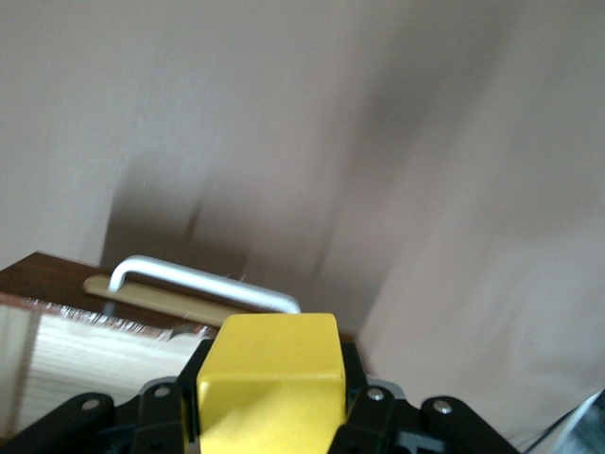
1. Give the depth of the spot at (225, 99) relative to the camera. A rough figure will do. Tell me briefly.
41 centimetres.
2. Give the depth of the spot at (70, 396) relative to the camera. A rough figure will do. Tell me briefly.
38 centimetres.
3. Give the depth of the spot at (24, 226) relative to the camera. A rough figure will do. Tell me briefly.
43 centimetres.
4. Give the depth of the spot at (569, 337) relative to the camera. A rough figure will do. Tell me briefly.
57 centimetres.
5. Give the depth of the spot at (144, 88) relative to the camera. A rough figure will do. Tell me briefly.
40 centimetres.
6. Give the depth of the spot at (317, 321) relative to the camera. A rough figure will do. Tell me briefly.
16 centimetres.
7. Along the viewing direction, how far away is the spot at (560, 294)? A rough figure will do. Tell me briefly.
I'd estimate 54 centimetres.
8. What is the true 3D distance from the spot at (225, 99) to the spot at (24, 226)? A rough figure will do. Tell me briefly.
Close to 29 centimetres.
